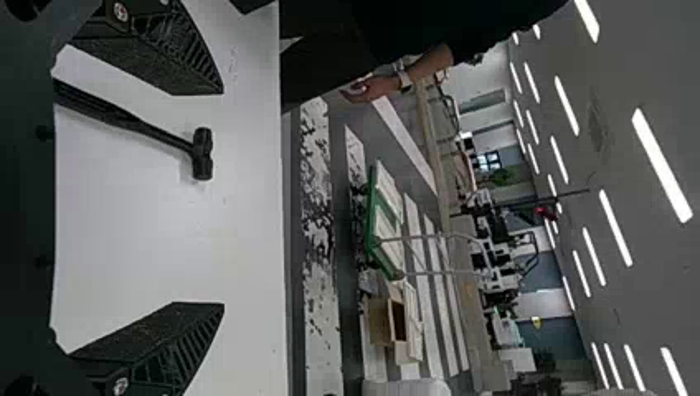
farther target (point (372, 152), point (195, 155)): point (372, 152)
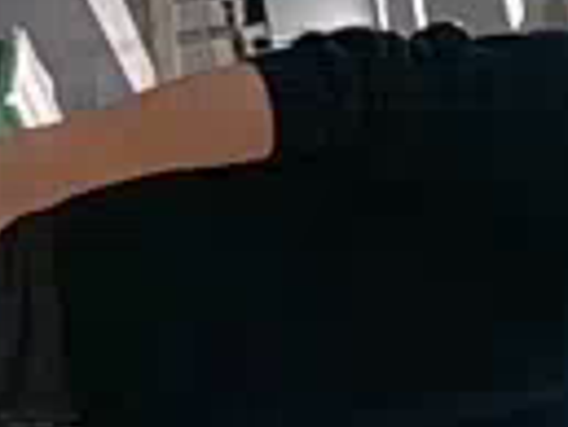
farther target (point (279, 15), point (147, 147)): point (279, 15)
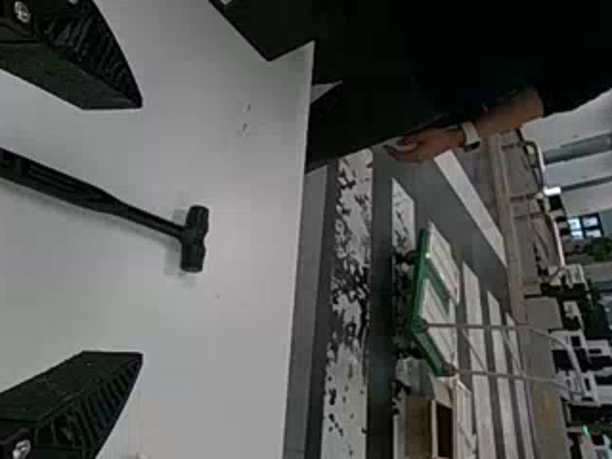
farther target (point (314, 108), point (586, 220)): point (586, 220)
